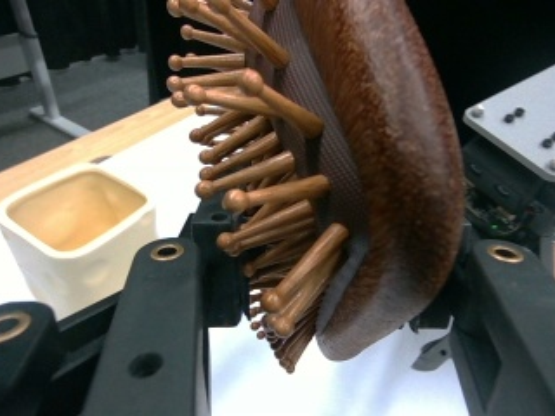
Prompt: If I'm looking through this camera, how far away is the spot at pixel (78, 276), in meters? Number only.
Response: 0.23

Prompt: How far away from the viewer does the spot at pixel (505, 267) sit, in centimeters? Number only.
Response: 7

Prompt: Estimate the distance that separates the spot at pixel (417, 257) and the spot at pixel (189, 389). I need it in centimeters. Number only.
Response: 4

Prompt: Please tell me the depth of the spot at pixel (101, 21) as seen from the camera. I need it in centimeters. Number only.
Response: 203

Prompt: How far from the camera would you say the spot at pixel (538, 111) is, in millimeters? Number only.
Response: 190

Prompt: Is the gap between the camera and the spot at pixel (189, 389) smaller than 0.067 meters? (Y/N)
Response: Y.

